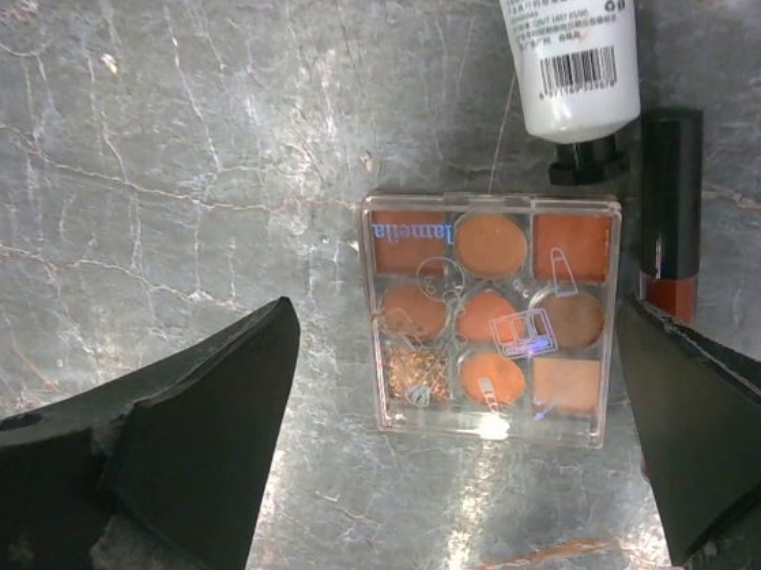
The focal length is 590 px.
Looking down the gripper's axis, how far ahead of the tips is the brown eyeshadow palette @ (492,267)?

About 1.2 cm.

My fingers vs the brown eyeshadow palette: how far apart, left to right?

Right by 0.9 cm.

